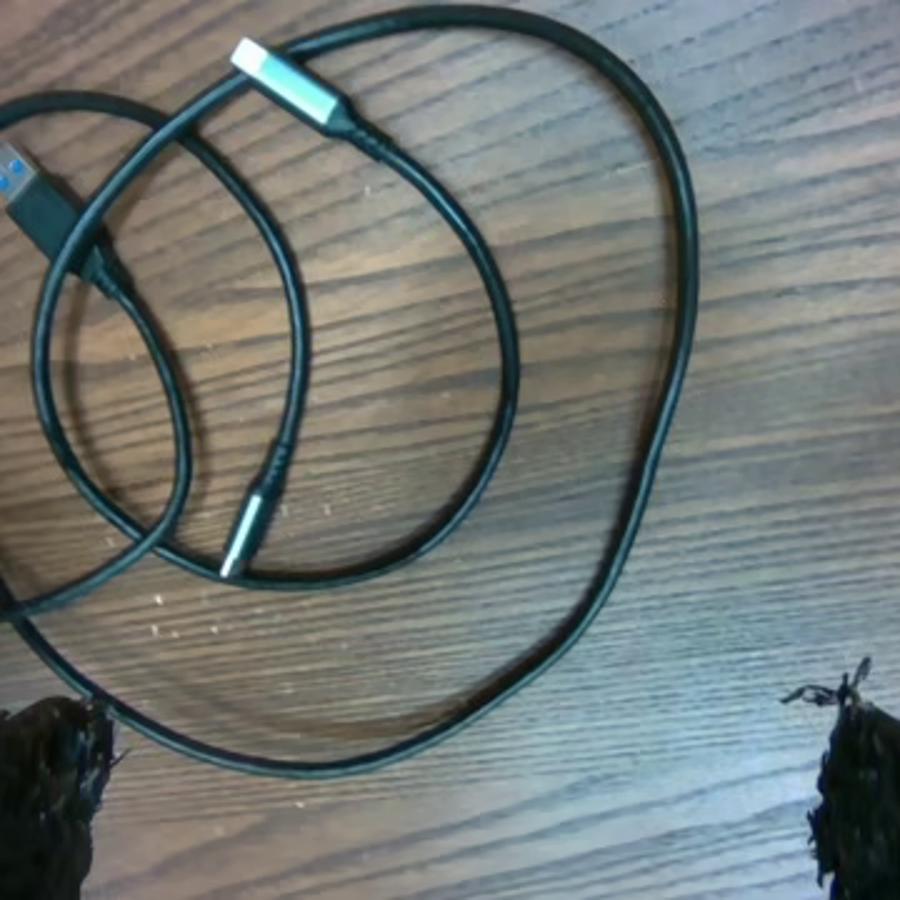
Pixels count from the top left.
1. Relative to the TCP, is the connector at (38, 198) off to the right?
no
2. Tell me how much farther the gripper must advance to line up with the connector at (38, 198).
Still 6.0 in.
